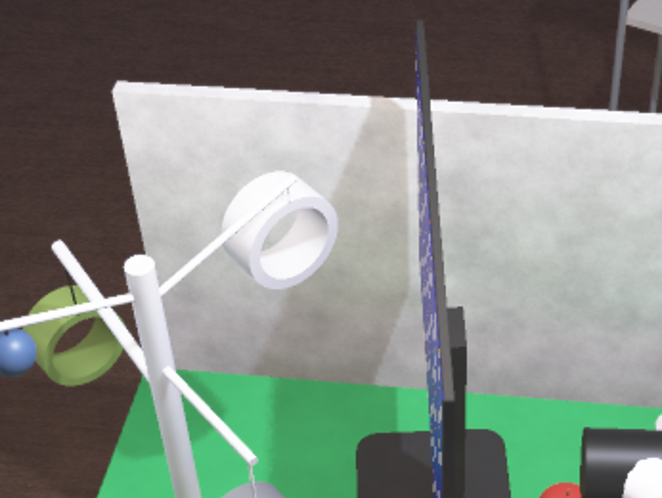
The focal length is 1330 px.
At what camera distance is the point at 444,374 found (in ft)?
3.163

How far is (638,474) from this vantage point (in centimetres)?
106.3

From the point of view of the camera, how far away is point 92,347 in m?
1.448

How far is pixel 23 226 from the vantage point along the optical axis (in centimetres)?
289.5

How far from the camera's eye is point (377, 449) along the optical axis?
1497 mm

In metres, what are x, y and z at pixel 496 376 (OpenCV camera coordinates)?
(0.212, 0.163, 1.682)

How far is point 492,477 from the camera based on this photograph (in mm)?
1455

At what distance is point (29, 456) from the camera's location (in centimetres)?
239.8

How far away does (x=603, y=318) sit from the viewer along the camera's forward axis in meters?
1.586

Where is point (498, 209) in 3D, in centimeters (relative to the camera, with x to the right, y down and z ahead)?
(19.1, -4.4, 150.5)

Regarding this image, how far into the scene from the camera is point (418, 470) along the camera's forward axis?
147.0 centimetres
